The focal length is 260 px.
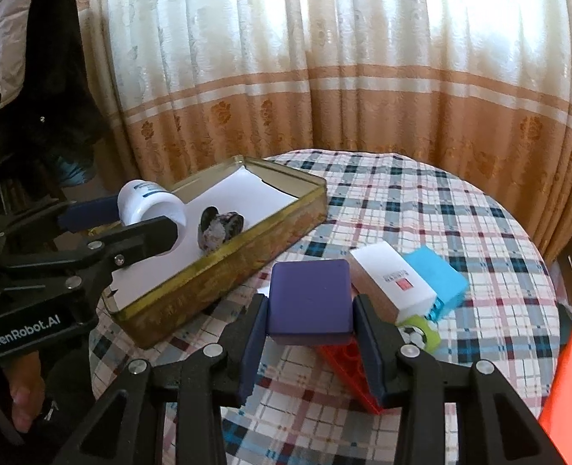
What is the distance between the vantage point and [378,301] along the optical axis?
0.609ft

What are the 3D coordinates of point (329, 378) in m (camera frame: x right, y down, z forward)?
(0.031, 0.111, 0.173)

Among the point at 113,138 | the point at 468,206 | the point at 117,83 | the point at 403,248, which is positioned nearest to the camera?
the point at 403,248

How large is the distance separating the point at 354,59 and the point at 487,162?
46.6cm

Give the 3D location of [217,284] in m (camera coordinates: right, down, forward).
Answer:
(-0.066, 0.049, 0.240)

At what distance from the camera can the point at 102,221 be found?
0.145m

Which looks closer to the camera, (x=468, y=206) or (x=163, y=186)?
(x=468, y=206)

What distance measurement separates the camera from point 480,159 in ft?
1.844

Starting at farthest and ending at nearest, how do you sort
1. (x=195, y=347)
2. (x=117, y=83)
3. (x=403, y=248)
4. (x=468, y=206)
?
1. (x=117, y=83)
2. (x=468, y=206)
3. (x=403, y=248)
4. (x=195, y=347)

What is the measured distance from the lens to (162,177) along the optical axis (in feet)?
3.397

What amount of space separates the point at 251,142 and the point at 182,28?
0.494 metres

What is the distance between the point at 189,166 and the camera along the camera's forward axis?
3.022ft

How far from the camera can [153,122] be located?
89.2 centimetres

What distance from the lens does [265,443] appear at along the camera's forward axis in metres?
0.133

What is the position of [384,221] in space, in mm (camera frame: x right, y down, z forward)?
(126, -15, 319)

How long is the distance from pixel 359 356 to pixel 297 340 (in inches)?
2.80

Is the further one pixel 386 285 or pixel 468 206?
pixel 468 206

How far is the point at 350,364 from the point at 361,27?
2.145ft

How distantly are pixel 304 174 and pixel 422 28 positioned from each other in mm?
452

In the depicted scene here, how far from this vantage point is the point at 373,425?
133 mm

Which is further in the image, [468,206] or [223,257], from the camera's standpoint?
[468,206]

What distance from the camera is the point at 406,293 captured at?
0.572ft

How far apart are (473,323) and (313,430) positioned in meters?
0.163
